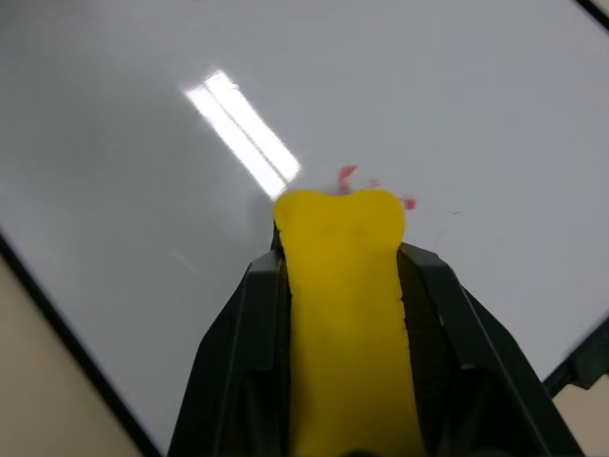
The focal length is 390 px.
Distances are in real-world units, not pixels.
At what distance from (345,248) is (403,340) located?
0.081 ft

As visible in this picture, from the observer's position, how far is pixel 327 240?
9.5cm

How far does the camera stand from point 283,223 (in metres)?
0.096

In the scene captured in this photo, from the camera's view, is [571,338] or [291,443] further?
[571,338]

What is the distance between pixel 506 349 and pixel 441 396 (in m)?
0.013

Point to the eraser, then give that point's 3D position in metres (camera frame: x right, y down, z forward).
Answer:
[346,286], at (0.010, 0.013, 0.089)

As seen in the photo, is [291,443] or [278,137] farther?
[278,137]

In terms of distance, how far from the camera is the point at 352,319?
8.5 cm

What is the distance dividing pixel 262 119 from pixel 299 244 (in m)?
0.052

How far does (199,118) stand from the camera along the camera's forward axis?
124mm

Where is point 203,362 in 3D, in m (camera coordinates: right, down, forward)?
(-0.017, 0.022, 0.064)

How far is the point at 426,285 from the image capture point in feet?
0.251

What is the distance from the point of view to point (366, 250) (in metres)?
0.095

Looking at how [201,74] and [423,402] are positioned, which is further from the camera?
[201,74]

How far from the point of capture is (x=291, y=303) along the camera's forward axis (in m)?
0.086

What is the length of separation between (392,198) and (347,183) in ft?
0.078

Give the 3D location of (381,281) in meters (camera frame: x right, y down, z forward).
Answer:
(0.018, 0.012, 0.091)

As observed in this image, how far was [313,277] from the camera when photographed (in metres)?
0.089
